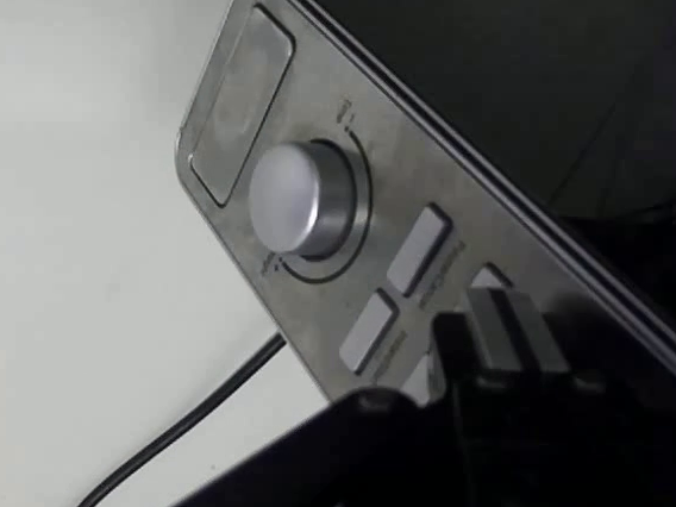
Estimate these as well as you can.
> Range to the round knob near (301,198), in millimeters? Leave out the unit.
211
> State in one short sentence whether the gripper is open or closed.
The gripper looks closed, with its fingers together.
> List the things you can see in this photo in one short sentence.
A silver control panel with a round knob and several buttons, a black cable, a pale surface, and part of a dark gripper are in view.
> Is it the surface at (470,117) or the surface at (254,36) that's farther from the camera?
surface at (254,36)
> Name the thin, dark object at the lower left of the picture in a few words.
A black cable.
